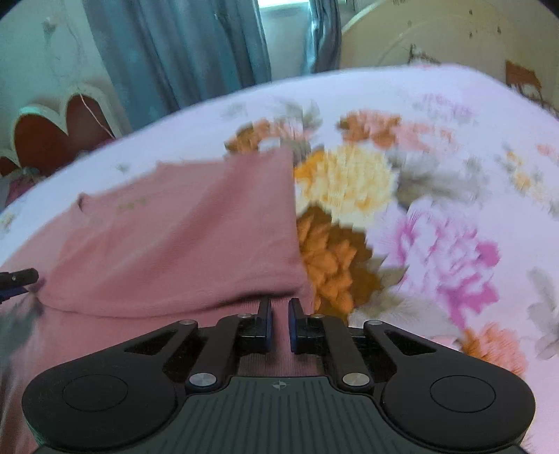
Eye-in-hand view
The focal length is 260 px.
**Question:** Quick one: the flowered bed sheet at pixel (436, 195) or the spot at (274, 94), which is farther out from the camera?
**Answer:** the spot at (274, 94)

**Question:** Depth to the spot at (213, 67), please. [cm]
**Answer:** 104.4 centimeters

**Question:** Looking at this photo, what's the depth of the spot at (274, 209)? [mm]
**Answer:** 230 millimeters

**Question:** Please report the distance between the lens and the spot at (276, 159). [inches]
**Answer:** 11.0 inches

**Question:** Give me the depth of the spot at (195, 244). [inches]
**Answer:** 8.9 inches

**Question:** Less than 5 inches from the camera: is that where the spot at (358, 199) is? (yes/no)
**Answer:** no

